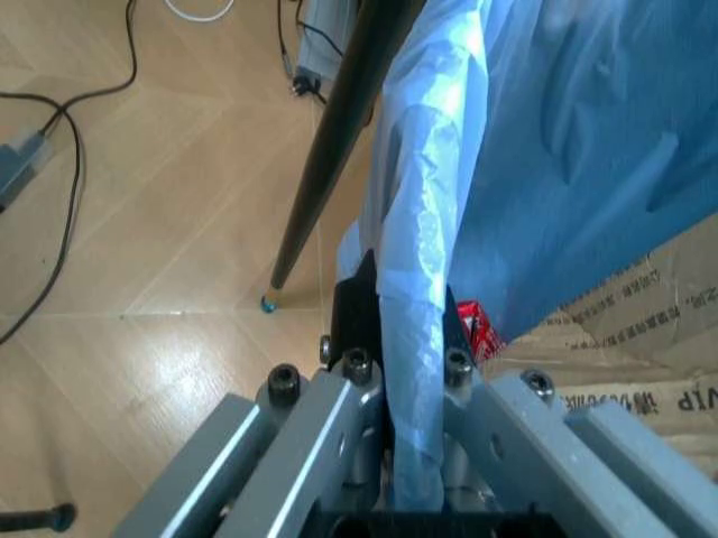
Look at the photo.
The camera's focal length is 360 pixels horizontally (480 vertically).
the spot at column 131, row 147 z-depth = 0.795 m
the spot at column 37, row 71 distance to camera = 0.770 m
deeper object, the spot at column 266, row 81 vs the spot at column 160, row 308 = the spot at column 266, row 81
depth reading for the spot at column 101, row 150 = 0.774 m
the spot at column 47, row 107 range from camera = 0.760 m
the spot at column 126, row 169 depth value = 0.781 m
